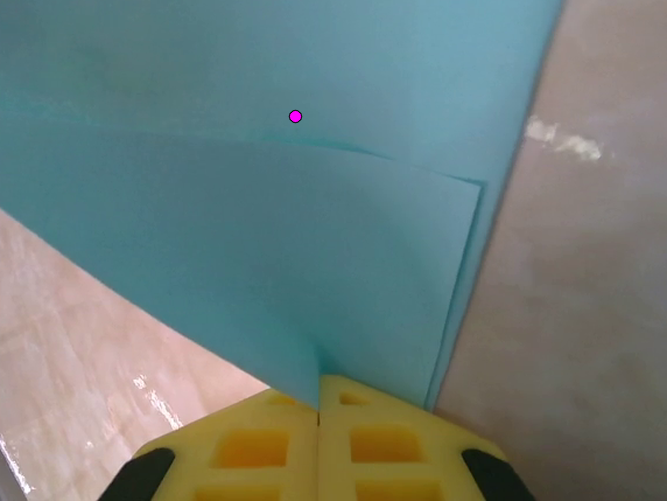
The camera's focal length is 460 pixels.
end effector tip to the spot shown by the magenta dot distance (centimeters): 5.7
